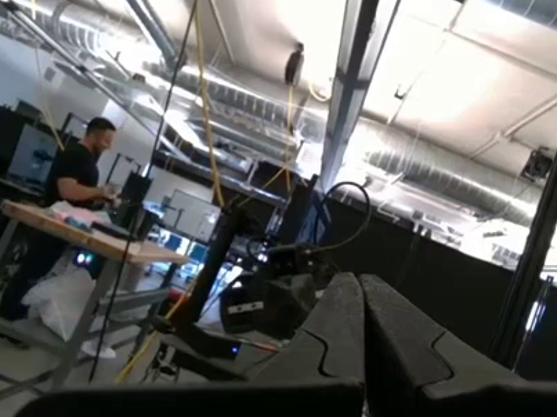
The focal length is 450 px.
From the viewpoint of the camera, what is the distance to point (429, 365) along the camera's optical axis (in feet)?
0.202

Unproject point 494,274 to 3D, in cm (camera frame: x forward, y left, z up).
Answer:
(255.9, -129.4, -39.4)

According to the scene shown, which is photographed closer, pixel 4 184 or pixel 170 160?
pixel 4 184

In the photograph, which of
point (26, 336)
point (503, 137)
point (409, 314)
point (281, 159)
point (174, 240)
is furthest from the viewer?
point (281, 159)

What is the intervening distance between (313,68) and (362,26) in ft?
7.283

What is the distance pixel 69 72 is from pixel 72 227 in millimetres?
3152

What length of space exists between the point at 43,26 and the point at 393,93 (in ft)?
11.366

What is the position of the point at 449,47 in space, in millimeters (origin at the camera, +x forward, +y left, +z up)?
(3046, -1200, 1127)

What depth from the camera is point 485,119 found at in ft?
11.971

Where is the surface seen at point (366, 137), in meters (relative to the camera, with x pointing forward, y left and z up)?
(4.418, -0.887, 0.708)

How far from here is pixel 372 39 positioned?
221.4 cm

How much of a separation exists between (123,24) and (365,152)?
8.665 ft

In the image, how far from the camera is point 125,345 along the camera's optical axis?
12.101 ft

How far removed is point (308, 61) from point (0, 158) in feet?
9.102

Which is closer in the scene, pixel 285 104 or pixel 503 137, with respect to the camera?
pixel 503 137

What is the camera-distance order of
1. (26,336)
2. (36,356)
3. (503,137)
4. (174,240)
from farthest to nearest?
1. (174,240)
2. (503,137)
3. (36,356)
4. (26,336)

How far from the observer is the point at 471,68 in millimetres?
3141

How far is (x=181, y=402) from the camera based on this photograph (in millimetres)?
35

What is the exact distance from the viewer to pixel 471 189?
4306 mm

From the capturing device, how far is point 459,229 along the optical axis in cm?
474.5

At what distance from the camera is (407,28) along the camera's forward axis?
305.0cm

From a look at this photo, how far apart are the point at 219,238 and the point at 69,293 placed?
6.207 feet
